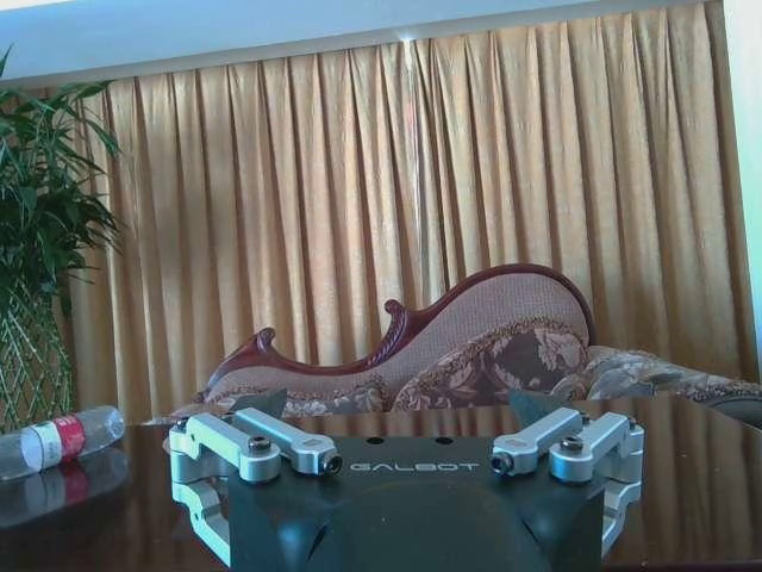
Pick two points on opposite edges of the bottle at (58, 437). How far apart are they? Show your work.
Actual span ≈ 6.1 cm
Edge pixels: (52, 419), (65, 460)
Span in the image = √((65 - 52)² + (460 - 419)²) = 43 px
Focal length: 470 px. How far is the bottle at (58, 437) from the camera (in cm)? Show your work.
Depth = focal length · actual span / span in the image = 470 · 6.1 / 43 = 66.7 cm
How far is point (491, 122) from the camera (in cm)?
252.1
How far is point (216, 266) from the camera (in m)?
2.630
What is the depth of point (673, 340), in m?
2.399
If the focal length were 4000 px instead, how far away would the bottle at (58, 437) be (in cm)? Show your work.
Depth = focal length · actual span / span in the image = 4000 · 6.1 / 43 = 567.4 cm
